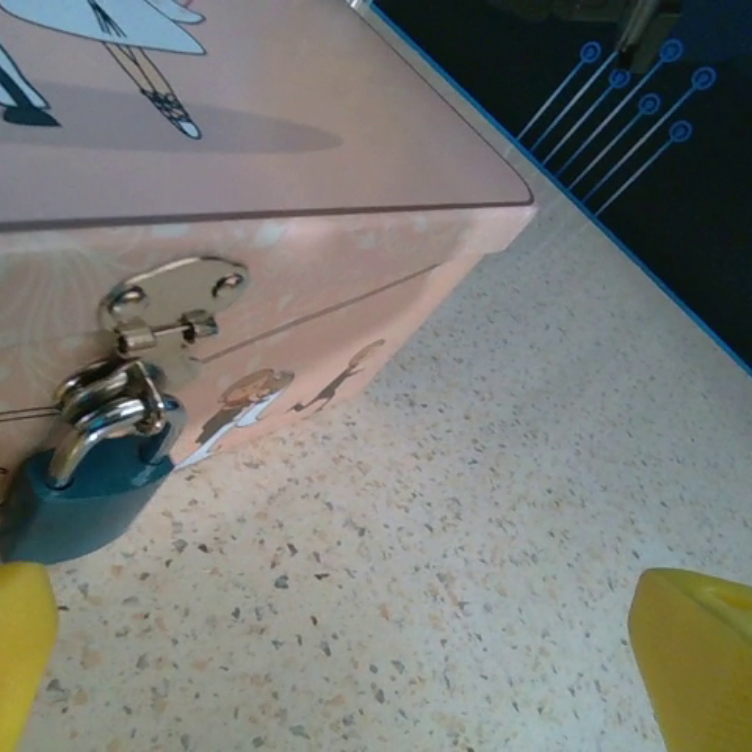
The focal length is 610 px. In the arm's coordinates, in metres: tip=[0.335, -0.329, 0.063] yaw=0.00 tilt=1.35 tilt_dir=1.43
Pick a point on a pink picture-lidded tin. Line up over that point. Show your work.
Pink picture-lidded tin: at (223, 141)
Spot straight below the gripper: (211, 702)
Error right in the image: about -0.042 m
Error up in the image: about 0.046 m
Image right, in the arm's axes = (cos(yaw), sin(yaw)) = (cos(0.00), sin(0.00)) = (1.000, 0.000)
Image up, in the arm's axes = (-sin(yaw), cos(yaw)) = (0.000, 1.000)
Move = error right * image right + error up * image up = -0.042 * (1.000, 0.000) + 0.046 * (0.000, 1.000) = (-0.042, 0.046) m
Goal = tip + move = (0.335, -0.329) + (-0.042, 0.046) = (0.293, -0.283) m
Length of the move = sqrt((-0.042)^2 + 0.046^2) = 0.062 m
Lined up before moving (within 0.02 m)? 0.062 >= 0.02, so no
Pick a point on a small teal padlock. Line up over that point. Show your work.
Small teal padlock: at (82, 497)
Spot straight below the gripper: (211, 702)
Error right in the image: about -0.040 m
Error up in the image: about 0.011 m
Image right, in the arm's axes = (cos(yaw), sin(yaw)) = (cos(0.00), sin(0.00)) = (1.000, 0.000)
Image up, in the arm's axes = (-sin(yaw), cos(yaw)) = (0.000, 1.000)
Move = error right * image right + error up * image up = -0.040 * (1.000, 0.000) + 0.011 * (0.000, 1.000) = (-0.040, 0.011) m
Goal = tip + move = (0.335, -0.329) + (-0.040, 0.011) = (0.295, -0.318) m
Length of the move = sqrt((-0.040)^2 + 0.011^2) = 0.041 m
Lined up before moving (within 0.02 m)? 0.041 >= 0.02, so no
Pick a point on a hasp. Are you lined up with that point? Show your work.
Hasp: at (168, 306)
Spot straight below the gripper: (211, 702)
Error right in the image: about -0.041 m
Error up in the image: about 0.021 m
Image right, in the arm's axes = (cos(yaw), sin(yaw)) = (cos(0.00), sin(0.00)) = (1.000, 0.000)
Image up, in the arm's axes = (-sin(yaw), cos(yaw)) = (0.000, 1.000)
Move = error right * image right + error up * image up = -0.041 * (1.000, 0.000) + 0.021 * (0.000, 1.000) = (-0.041, 0.021) m
Goal = tip + move = (0.335, -0.329) + (-0.041, 0.021) = (0.294, -0.308) m
Length of the move = sqrt((-0.041)^2 + 0.021^2) = 0.046 m
Lined up (within 0.02 m)? 0.046 >= 0.02, so no
